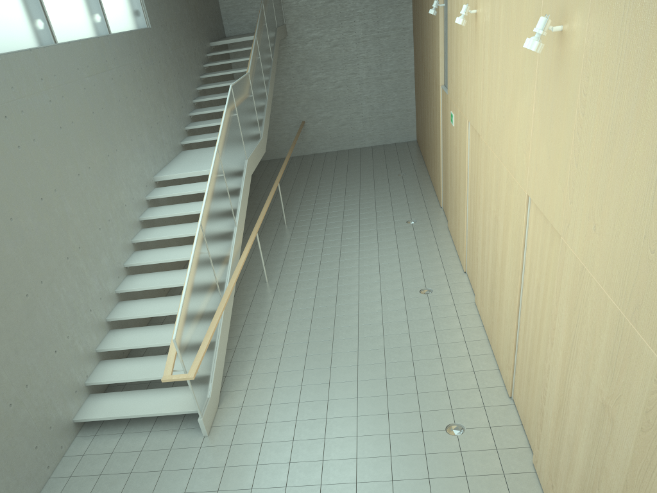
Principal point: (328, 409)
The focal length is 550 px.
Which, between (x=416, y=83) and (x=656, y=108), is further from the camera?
(x=416, y=83)

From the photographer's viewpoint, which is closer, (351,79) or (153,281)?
(153,281)

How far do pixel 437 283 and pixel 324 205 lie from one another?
469 centimetres

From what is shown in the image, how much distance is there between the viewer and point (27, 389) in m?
5.32

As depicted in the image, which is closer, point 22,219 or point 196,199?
point 22,219

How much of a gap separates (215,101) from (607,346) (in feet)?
40.5

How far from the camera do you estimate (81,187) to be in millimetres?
6565

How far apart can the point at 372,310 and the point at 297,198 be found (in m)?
5.90

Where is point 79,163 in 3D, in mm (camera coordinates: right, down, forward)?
(-2993, -2957, 6545)

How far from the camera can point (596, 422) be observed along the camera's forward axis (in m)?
3.21

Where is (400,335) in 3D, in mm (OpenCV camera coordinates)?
(900, -935, 6858)

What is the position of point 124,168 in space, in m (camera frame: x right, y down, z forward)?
(-2.89, -3.42, 7.72)

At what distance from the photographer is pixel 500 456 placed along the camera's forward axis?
16.2 feet

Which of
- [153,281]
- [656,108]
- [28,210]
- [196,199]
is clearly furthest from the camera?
[196,199]

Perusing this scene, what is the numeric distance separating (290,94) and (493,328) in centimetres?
1165

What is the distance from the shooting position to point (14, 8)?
561 cm

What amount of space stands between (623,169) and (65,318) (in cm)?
551

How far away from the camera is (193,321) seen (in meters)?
5.61

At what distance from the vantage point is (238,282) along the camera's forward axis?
29.1ft

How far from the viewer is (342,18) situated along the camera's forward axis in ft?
44.3

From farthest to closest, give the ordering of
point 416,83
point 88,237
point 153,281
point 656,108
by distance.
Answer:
point 416,83 → point 153,281 → point 88,237 → point 656,108

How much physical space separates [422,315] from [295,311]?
181 centimetres

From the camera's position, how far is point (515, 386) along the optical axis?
212 inches
